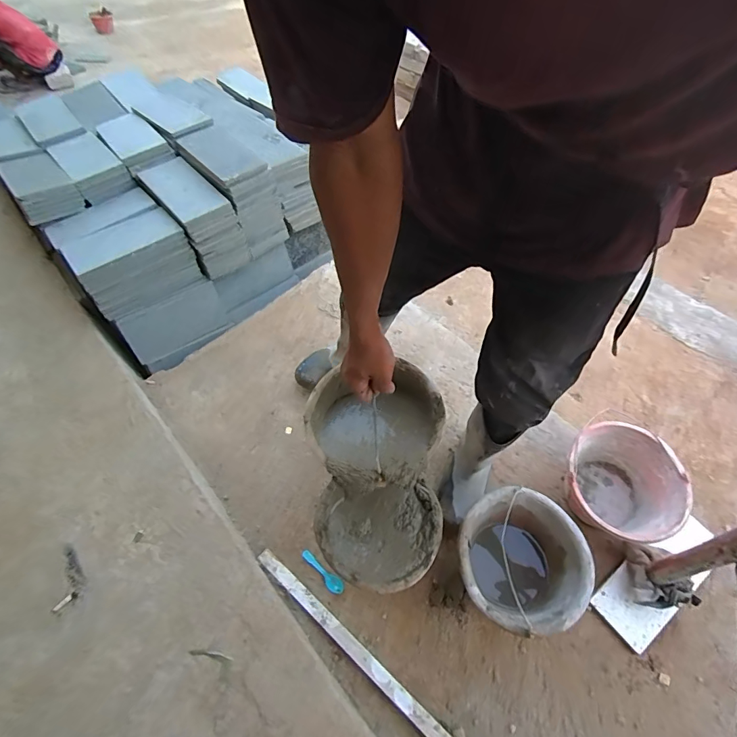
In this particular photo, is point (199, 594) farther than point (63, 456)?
No

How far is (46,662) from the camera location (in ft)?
2.603

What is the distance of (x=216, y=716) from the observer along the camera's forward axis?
744 millimetres

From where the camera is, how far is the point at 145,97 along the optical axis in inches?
58.33

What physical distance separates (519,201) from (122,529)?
3.255 feet

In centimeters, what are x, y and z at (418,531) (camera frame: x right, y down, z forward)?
(10.1, 32.7, 83.6)

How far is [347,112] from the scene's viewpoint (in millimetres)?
320

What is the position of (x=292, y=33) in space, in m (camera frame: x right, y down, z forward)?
(-0.051, -0.223, 0.277)

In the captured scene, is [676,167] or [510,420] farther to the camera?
[510,420]

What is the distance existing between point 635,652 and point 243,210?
1473mm

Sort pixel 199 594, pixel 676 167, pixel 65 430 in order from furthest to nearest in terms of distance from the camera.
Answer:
pixel 65 430 > pixel 199 594 > pixel 676 167

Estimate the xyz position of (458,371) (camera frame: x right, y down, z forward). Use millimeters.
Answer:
(261, 9, 1211)

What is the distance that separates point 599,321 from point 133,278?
1.175 metres

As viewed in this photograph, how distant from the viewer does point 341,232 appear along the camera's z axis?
46.2cm

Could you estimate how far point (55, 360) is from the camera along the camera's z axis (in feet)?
3.830

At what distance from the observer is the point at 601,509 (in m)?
1.005

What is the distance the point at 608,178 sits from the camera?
440 mm

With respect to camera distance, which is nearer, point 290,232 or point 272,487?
point 272,487

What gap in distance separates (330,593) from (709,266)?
1.806m

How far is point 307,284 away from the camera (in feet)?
4.654

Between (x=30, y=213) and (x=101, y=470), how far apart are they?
75.2 centimetres

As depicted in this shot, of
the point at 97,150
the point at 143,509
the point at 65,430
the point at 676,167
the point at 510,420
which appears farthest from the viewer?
the point at 97,150

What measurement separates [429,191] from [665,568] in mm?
863
